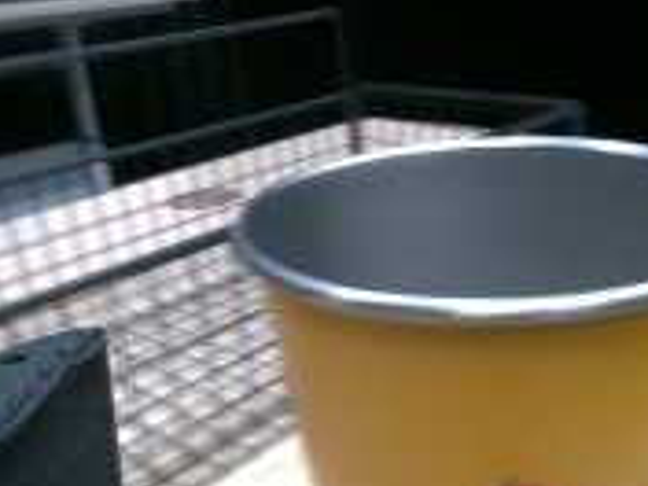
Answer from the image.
From this vantage point, how far off is the cup at x=506, y=417? (in inches) Just the number. -> 4.0
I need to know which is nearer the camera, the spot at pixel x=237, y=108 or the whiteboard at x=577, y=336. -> Whiteboard not found.
How far does the spot at pixel x=384, y=428 sit from the spot at pixel x=71, y=101? (in inches) Just the number. -> 83.6
